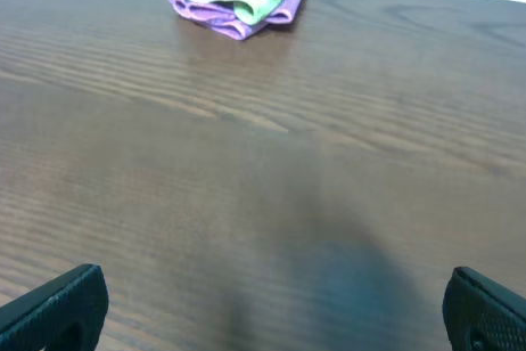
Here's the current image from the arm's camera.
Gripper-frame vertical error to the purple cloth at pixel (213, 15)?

Shift 33 millimeters up.

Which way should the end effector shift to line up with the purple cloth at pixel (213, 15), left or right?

My answer: left.

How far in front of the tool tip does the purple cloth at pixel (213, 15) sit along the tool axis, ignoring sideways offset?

I'd say 341 millimeters.

